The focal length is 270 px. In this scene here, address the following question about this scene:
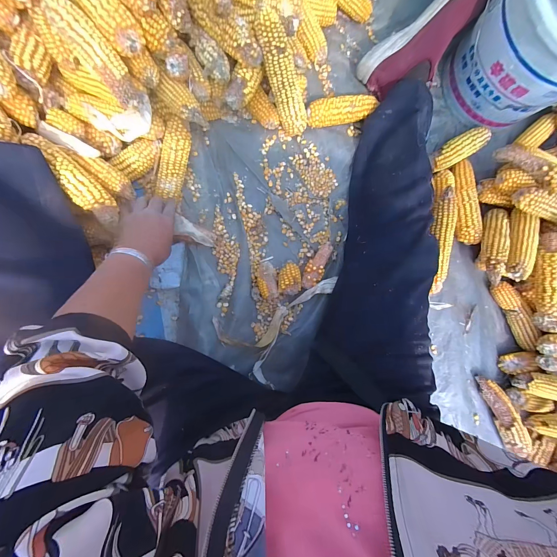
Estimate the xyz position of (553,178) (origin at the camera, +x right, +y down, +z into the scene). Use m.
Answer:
(0.506, -0.184, 0.502)

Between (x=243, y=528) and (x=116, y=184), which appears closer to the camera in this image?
(x=243, y=528)

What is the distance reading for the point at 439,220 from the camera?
21.59 inches

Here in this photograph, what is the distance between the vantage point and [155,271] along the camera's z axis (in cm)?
51.5

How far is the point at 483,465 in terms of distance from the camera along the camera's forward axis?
263 mm

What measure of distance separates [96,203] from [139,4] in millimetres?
282

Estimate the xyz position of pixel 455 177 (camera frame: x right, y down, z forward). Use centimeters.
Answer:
(39.4, -22.4, 60.5)

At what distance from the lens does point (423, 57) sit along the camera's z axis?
1.736 feet

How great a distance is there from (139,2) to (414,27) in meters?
0.477

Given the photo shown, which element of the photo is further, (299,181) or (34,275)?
(299,181)

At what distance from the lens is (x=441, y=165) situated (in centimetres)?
58.3

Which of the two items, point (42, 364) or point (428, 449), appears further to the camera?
point (428, 449)

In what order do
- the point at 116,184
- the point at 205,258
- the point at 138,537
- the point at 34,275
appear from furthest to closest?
the point at 205,258 → the point at 116,184 → the point at 34,275 → the point at 138,537

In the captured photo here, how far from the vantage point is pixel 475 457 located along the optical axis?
0.893 feet

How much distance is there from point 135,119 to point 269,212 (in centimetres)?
27.9

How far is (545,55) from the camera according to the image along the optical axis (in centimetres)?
42.9

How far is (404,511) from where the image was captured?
20.7cm

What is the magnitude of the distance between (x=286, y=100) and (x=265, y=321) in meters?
0.423

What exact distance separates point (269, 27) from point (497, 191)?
22.03 inches

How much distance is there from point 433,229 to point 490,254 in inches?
5.13

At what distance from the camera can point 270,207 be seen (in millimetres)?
568

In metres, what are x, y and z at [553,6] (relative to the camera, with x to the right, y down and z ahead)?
(0.386, -0.382, 0.385)

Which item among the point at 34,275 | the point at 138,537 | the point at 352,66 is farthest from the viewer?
the point at 352,66
